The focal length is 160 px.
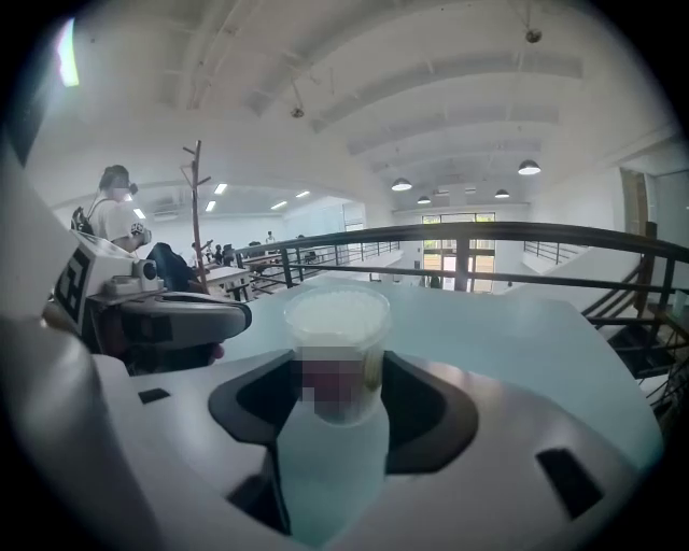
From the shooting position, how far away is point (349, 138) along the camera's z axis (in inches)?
138.29

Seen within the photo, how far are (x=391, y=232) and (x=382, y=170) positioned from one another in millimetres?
5292

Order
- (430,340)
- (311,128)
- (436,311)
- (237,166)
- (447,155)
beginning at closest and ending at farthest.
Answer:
(430,340) → (436,311) → (237,166) → (311,128) → (447,155)

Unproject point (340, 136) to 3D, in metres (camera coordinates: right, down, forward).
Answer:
(-0.083, -3.427, 3.429)

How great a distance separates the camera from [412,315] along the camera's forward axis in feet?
1.51

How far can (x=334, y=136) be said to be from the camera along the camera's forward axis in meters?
3.44

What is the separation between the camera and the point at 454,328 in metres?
0.36

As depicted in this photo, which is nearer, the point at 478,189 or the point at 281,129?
the point at 281,129

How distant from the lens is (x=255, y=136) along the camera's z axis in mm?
2275

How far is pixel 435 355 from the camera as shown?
0.29 metres

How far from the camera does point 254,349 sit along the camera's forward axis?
1.180ft

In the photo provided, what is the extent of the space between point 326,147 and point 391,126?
1650 mm

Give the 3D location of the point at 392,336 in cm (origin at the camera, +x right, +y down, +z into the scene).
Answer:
(12.1, 16.3, 38.1)

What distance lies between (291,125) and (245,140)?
3.518 feet

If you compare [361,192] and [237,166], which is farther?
[361,192]

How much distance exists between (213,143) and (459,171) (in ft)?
20.58

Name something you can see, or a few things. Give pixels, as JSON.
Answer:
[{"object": "container", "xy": [336, 322]}]

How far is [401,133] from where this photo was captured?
125.53 inches
